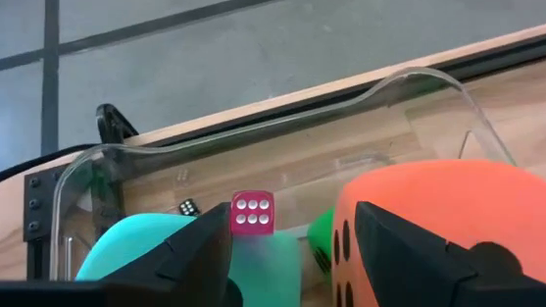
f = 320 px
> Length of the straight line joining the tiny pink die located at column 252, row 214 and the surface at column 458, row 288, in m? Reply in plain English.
The surface at column 458, row 288 lies at a distance from the tiny pink die located at column 252, row 214 of about 0.058 m.
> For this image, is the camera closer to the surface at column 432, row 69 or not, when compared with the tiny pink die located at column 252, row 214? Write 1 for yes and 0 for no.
0
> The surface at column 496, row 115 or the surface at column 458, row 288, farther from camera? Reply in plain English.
Of the surface at column 496, row 115 and the surface at column 458, row 288, the more remote from the camera is the surface at column 496, row 115.
